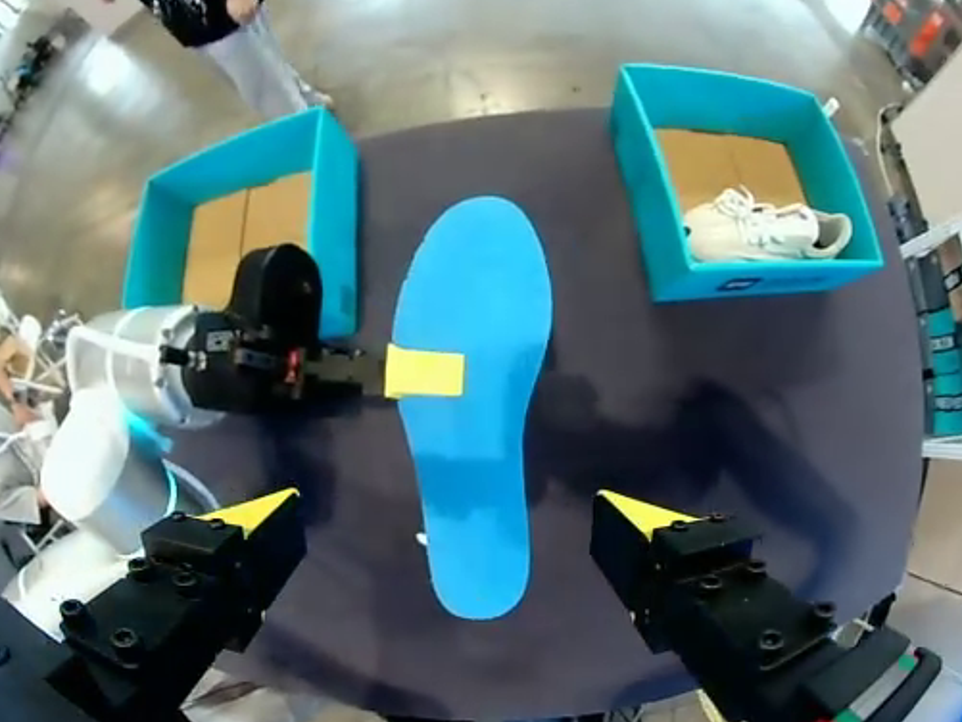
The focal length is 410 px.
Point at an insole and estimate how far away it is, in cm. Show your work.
Position in the image: (471, 321)
Opposite edges: (396, 400), (526, 412)
Span in the image = √((526 − 396)² + (412 − 400)²) = 131 px
True span ≈ 7.0 cm
Distance from the camera = focal length × true span / span in the image = 410 × 7.0 / 131 = 21.9 cm
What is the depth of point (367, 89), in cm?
157.3
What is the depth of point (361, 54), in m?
1.62
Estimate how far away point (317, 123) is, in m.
0.49
